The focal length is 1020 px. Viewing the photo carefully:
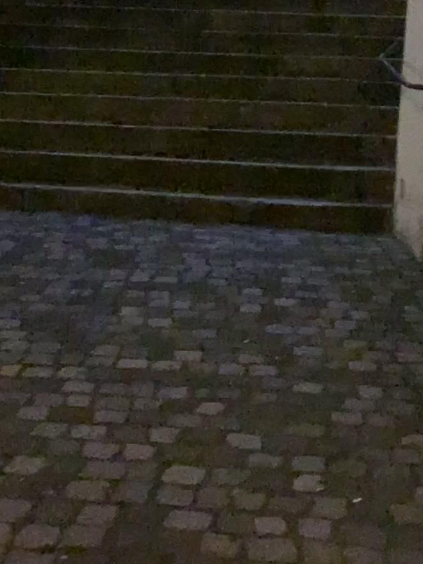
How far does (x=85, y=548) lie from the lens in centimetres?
216

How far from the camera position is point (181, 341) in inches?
135

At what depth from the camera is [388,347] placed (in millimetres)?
3442

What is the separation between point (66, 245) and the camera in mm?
4571

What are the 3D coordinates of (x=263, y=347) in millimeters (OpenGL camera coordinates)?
(174, -215, -3399)

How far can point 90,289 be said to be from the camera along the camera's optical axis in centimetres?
395

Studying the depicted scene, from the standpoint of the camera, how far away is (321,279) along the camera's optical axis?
4138 mm

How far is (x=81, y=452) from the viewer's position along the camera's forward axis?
261cm

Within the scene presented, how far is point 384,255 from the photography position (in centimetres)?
449

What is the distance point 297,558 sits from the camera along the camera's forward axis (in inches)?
84.6
